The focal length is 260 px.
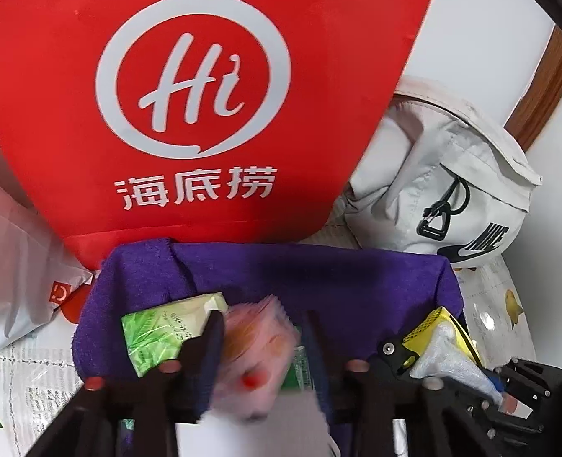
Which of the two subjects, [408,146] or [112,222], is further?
[408,146]

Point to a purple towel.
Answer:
(309, 280)

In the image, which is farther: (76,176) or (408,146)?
(408,146)

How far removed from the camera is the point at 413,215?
0.694ft

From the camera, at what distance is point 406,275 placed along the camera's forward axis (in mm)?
237

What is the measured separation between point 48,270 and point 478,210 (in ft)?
1.288

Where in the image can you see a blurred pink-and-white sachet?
(255, 351)

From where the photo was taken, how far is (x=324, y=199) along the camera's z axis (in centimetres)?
19.7

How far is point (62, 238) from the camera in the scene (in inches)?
5.59

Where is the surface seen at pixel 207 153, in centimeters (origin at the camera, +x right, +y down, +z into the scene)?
(-3.8, -4.0, 12.8)

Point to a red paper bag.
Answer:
[192, 99]

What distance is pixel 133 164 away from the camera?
11.7cm

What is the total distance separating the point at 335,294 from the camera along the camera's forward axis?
222 millimetres

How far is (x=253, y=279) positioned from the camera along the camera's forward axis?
0.658 feet

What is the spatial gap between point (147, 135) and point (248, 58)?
0.193ft

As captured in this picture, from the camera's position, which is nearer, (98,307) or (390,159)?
(98,307)

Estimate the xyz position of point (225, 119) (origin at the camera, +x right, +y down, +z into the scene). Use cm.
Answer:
(-2.6, -5.3, 11.4)

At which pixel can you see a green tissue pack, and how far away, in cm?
(167, 334), 13.9 cm

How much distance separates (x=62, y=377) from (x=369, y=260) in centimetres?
28.7

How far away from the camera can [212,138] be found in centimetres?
12.1

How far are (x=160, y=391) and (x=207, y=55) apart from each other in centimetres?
12.1
